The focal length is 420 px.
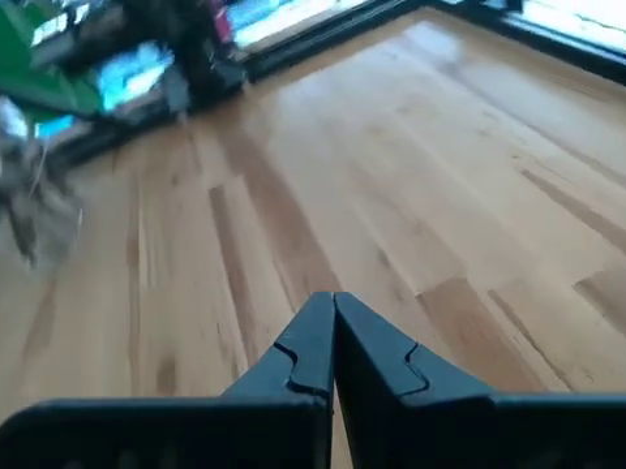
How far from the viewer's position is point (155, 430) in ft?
0.109

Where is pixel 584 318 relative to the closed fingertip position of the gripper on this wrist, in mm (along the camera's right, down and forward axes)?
(163, 34, 158)

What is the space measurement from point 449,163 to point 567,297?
16.6 centimetres

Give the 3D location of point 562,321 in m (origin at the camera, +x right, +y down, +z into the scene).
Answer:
(0.158, 0.055, 0.270)

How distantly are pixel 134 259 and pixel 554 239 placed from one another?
386mm

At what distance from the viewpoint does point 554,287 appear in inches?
11.28

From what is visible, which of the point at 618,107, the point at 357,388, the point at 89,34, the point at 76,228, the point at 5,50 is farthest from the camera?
the point at 5,50

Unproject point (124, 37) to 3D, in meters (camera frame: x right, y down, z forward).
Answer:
(-0.199, -0.208, 0.434)

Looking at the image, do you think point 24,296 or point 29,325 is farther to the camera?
point 24,296

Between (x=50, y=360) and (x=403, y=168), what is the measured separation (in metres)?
0.375

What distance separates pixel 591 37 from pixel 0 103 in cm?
73.4

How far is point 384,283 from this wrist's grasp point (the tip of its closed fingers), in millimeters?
225

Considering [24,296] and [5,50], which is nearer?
[24,296]

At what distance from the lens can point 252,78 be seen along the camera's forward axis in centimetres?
64.9

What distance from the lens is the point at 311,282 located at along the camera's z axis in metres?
0.349

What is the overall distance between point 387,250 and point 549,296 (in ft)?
0.391

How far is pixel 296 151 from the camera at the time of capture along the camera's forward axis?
0.488 m

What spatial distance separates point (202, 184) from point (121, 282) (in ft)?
0.486

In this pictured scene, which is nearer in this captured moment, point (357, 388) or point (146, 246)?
point (357, 388)

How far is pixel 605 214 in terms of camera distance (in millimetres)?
314

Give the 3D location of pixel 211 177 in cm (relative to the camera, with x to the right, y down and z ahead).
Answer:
(-12.2, -6.8, 50.1)

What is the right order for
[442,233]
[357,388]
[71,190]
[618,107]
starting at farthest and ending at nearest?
1. [71,190]
2. [618,107]
3. [442,233]
4. [357,388]

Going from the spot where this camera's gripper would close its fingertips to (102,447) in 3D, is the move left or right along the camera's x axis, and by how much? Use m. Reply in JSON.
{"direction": "left", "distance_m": 0.024}

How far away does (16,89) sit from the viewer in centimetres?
55.7

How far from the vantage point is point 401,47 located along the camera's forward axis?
59.1 cm

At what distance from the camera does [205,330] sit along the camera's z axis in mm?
346

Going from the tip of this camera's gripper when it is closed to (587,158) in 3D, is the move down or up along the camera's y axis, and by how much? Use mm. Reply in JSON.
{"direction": "up", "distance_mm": 82}
